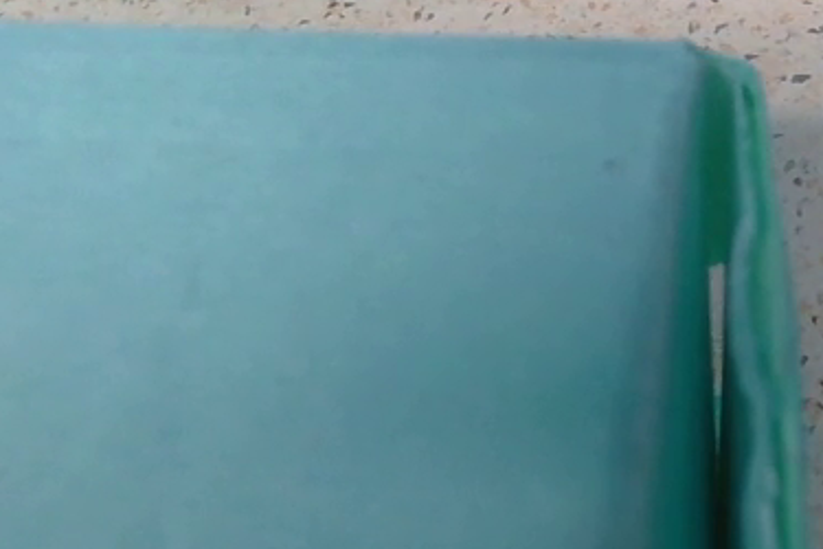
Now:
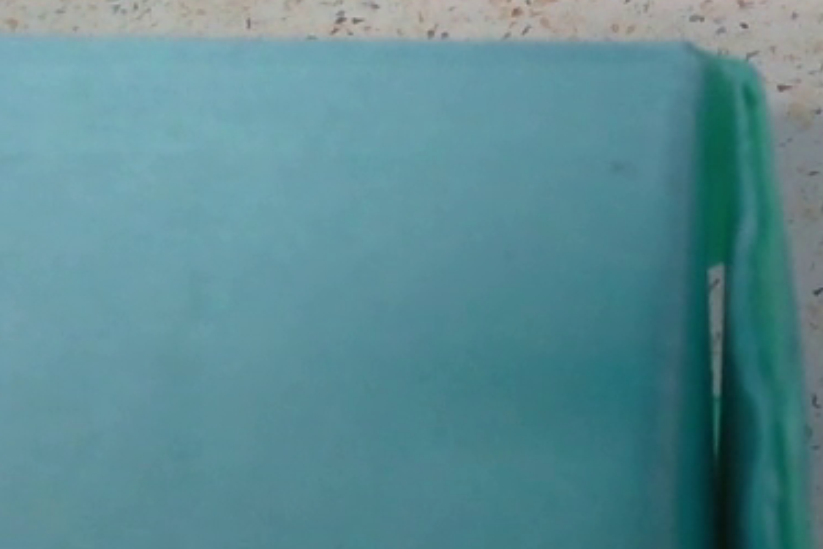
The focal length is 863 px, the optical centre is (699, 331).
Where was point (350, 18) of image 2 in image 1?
[342, 2]
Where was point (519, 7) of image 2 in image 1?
out of view
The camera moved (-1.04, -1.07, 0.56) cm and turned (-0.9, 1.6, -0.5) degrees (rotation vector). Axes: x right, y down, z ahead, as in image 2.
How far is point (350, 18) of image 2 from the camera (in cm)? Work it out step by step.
In image 1: (342, 2)
Lens distortion: small
Without the rotation = (342, 2) rotated by (0.9, -1.6, 0.5) degrees = (314, -21)
Shift in y = -21 - 18 = -39 px
Pixels from centre = -21 - 331 = -352 px
Depth = (focal length * move down - pixels from centre * move ahead) / shift = (863 * (-1.07) - (-352) * 0.56) / (-39) = (-923.41 - (-197.12)) / (-39) = -726.29 / (-39) = 18.6 cm
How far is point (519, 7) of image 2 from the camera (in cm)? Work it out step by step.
In image 1: out of view, so can't triangulate
Depth ≈ 18.5 cm
